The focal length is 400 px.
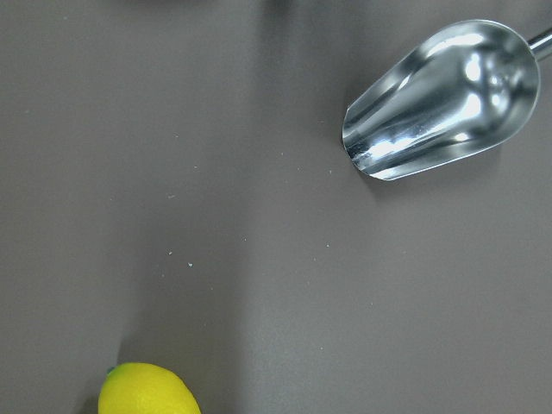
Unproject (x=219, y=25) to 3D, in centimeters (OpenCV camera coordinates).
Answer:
(-4.9, -15.5, 34.2)

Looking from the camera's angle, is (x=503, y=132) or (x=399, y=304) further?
(x=399, y=304)

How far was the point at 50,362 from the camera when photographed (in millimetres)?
341

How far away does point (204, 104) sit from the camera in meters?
0.341

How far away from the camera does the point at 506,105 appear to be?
1.004 feet

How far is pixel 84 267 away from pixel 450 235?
0.313 meters

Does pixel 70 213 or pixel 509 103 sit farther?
pixel 70 213

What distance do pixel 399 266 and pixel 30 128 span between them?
338 mm

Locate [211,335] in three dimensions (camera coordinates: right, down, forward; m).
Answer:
(-0.056, 0.111, 0.340)

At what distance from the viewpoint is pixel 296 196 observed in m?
0.340

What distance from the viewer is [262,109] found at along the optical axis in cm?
34.1

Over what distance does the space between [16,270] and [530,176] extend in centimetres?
44.7

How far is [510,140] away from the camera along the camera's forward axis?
338 millimetres

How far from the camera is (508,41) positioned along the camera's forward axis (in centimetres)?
29.7

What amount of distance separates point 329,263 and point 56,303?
237 millimetres

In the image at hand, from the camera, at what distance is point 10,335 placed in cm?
34.2

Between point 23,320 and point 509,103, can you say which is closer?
point 509,103

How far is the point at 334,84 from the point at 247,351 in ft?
0.783

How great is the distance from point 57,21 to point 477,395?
1.582ft

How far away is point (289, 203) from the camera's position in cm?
34.0

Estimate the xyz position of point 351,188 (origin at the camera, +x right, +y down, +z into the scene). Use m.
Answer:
(0.063, -0.015, 0.339)
